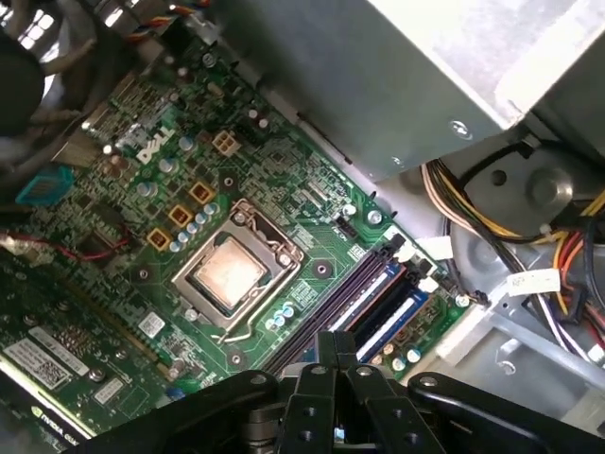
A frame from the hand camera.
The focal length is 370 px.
[INFO] estimated width of the processor socket @ (232,278) (cm): 6.7
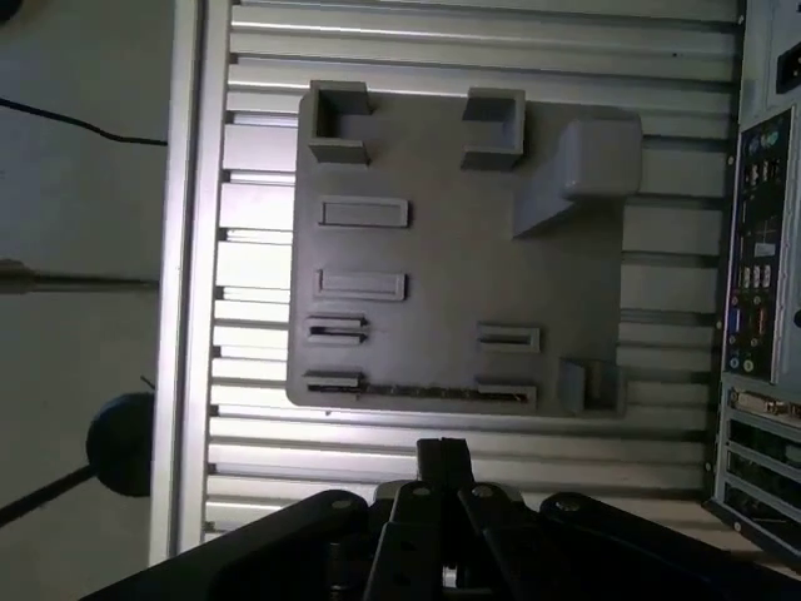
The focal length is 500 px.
[INFO] estimated width of the grey plastic tray @ (427,309) (cm): 21.4
